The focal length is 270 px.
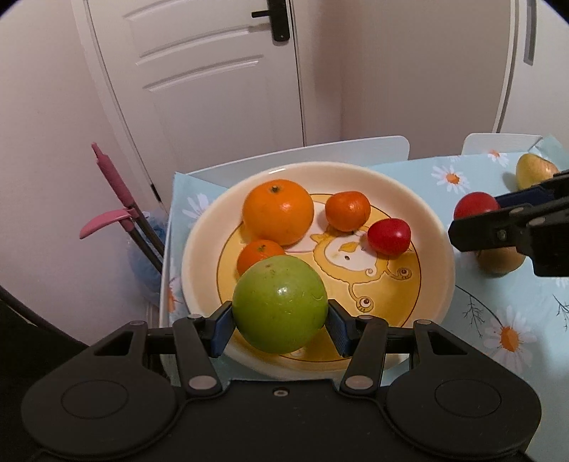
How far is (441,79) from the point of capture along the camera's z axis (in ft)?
1.47

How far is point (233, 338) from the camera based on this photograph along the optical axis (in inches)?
5.84

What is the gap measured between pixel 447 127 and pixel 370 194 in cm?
47.6

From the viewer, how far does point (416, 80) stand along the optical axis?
0.54 m

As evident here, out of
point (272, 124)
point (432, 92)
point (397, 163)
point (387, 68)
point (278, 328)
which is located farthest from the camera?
point (272, 124)

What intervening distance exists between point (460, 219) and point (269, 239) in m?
0.14

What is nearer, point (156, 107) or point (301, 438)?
point (301, 438)

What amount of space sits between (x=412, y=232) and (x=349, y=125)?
103.9cm

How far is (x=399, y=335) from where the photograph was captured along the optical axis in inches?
3.67

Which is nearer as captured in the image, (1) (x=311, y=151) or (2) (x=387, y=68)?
(1) (x=311, y=151)

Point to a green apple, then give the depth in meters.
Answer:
(280, 304), 0.117 meters

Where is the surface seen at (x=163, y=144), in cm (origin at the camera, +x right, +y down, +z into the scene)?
(-52.3, -45.0, 103.1)

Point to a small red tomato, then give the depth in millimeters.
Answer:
(388, 236), 188 millimeters

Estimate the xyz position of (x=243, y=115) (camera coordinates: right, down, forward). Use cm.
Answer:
(-16.2, -55.5, 102.6)

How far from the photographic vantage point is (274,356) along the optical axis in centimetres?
15.0

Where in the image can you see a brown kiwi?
(501, 261)

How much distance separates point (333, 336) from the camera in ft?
0.40

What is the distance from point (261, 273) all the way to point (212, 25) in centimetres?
104.9

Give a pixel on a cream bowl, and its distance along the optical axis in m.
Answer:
(437, 227), 0.180 m

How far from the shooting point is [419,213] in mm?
199

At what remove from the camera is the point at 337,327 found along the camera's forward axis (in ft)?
0.39
